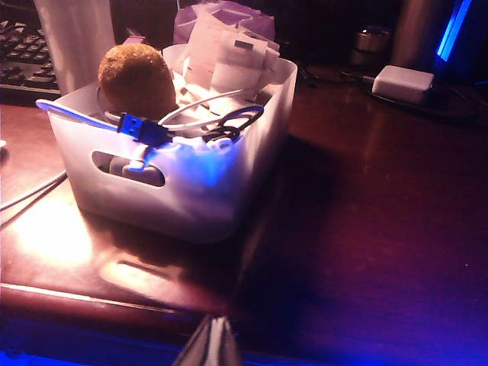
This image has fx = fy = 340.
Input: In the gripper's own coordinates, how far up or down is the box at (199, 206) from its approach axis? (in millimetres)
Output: For the arm to point straight at the box at (199, 206), its up/down shift in the gripper's own frame is 55 millimeters down.
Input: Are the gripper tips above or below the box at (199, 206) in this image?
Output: The gripper tips appear below the box at (199, 206) in the image.
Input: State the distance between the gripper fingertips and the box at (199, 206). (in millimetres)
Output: The distance from the fingertips to the box is 157 millimeters.
